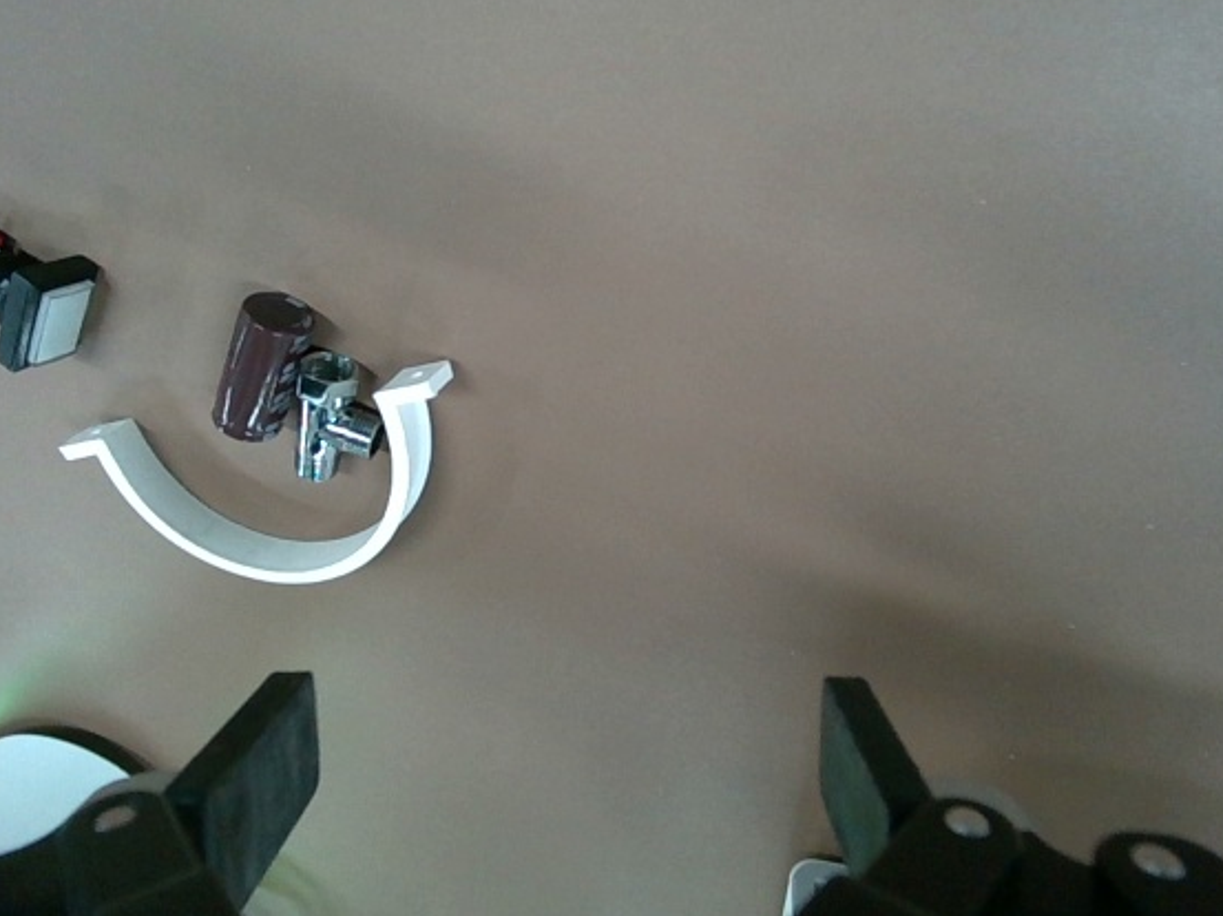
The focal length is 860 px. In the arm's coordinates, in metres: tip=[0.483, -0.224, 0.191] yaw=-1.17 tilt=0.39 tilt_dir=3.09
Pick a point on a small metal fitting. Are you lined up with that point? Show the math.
Small metal fitting: at (335, 412)
Going straight down, the gripper lands at: (680, 347)
Error right in the picture: about -0.146 m
Error up in the picture: about -0.032 m
Picture right, in the arm's axes = (cos(yaw), sin(yaw)) = (cos(-1.17), sin(-1.17)) = (0.390, -0.921)
Picture up, in the arm's axes = (-sin(yaw), cos(yaw)) = (0.921, 0.390)
Move = error right * picture right + error up * picture up = -0.146 * (0.390, -0.921) + (-0.032) * (0.921, 0.390) = (-0.086, 0.122) m
Target = tip + move = (0.483, -0.224) + (-0.086, 0.122) = (0.397, -0.102) m
Distance to move = sqrt((-0.086)^2 + 0.122^2) = 0.149 m
Lined up (within 0.02 m)? 0.149 >= 0.02, so no
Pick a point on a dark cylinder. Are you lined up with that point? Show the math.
Dark cylinder: at (262, 363)
Going straight down, the gripper lands at: (680, 347)
Error right in the picture: about -0.170 m
Error up in the picture: about -0.006 m
Picture right, in the arm's axes = (cos(yaw), sin(yaw)) = (cos(-1.17), sin(-1.17)) = (0.390, -0.921)
Picture up, in the arm's axes = (-sin(yaw), cos(yaw)) = (0.921, 0.390)
Move = error right * picture right + error up * picture up = -0.170 * (0.390, -0.921) + (-0.006) * (0.921, 0.390) = (-0.072, 0.154) m
Target = tip + move = (0.483, -0.224) + (-0.072, 0.154) = (0.411, -0.070) m
Distance to move = sqrt((-0.072)^2 + 0.154^2) = 0.170 m
Lined up (within 0.02 m)? 0.170 >= 0.02, so no
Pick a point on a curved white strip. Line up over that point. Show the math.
Curved white strip: at (288, 560)
Going straight down, the gripper lands at: (680, 347)
Error right in the picture: about -0.188 m
Error up in the picture: about -0.116 m
Picture right, in the arm's axes = (cos(yaw), sin(yaw)) = (cos(-1.17), sin(-1.17)) = (0.390, -0.921)
Picture up, in the arm's axes = (-sin(yaw), cos(yaw)) = (0.921, 0.390)
Move = error right * picture right + error up * picture up = -0.188 * (0.390, -0.921) + (-0.116) * (0.921, 0.390) = (-0.180, 0.128) m
Target = tip + move = (0.483, -0.224) + (-0.180, 0.128) = (0.303, -0.096) m
Distance to move = sqrt((-0.180)^2 + 0.128^2) = 0.221 m
Lined up already (within 0.02 m)? 0.221 >= 0.02, so no
